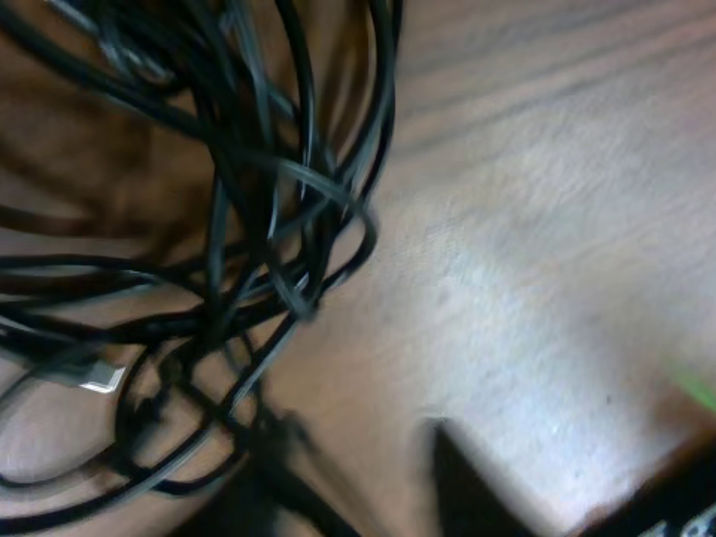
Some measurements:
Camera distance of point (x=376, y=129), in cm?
It's 13.2 cm away.

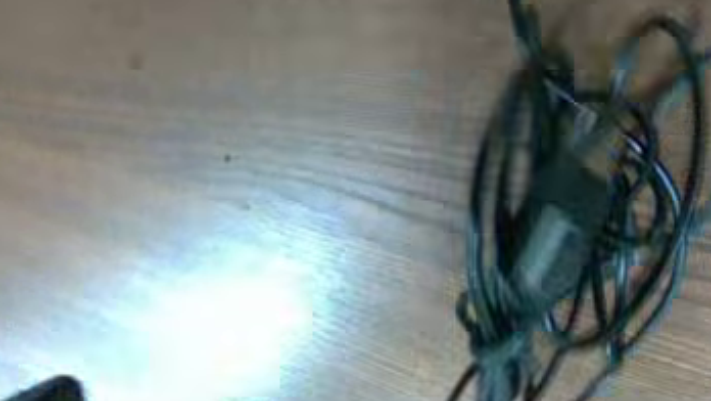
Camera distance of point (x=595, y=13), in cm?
It's 21.3 cm away.

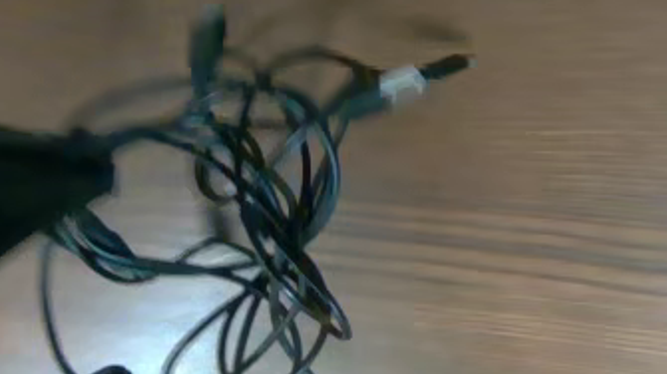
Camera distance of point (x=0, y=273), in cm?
It's 47.2 cm away.

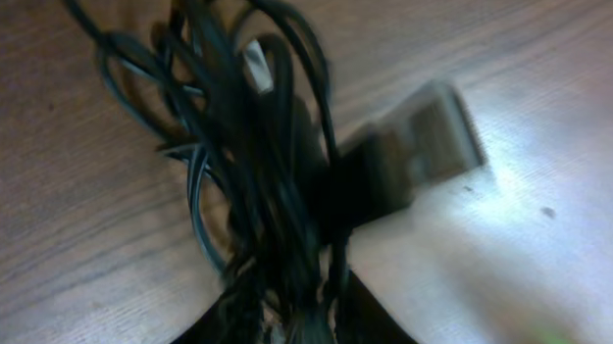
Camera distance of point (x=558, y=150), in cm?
It's 20.2 cm away.

